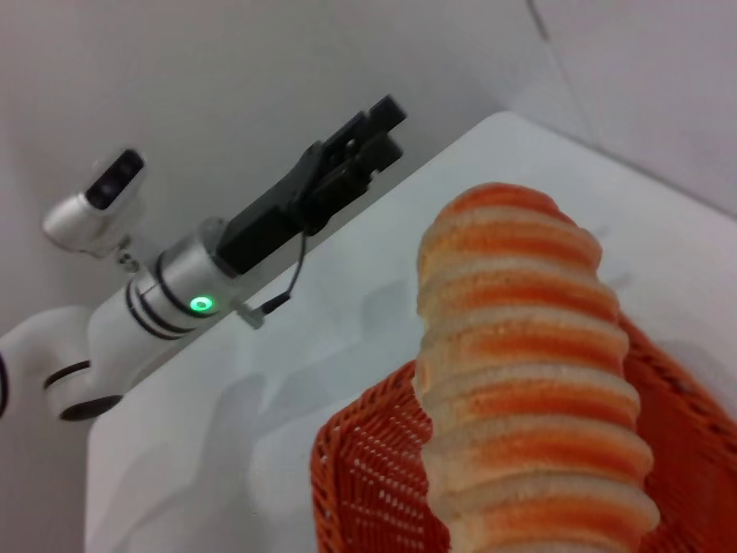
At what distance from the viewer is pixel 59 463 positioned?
1.006 metres

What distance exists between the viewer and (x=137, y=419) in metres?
0.792

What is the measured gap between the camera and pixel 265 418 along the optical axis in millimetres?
665

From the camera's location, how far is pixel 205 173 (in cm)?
94.3

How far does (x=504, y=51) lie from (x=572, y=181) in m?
0.147

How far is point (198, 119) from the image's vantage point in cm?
89.8

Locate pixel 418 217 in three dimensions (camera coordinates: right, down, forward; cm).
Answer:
(4.6, -6.7, 75.9)

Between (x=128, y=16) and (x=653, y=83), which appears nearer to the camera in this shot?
(x=653, y=83)

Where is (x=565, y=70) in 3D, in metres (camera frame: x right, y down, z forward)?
(0.160, -0.175, 0.592)

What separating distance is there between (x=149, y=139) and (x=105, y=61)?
4.22 inches

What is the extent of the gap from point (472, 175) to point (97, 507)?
519 mm

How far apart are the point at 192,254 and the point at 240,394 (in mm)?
268

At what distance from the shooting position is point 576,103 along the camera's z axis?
2.024 feet

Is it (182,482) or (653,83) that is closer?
(653,83)

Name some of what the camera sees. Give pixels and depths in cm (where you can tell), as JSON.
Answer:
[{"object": "basket", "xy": [369, 484], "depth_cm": 45.8}, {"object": "bread", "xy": [530, 370]}]

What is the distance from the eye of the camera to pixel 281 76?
0.898m

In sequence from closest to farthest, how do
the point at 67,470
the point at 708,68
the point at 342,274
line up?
the point at 708,68 < the point at 342,274 < the point at 67,470

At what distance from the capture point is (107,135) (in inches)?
34.49
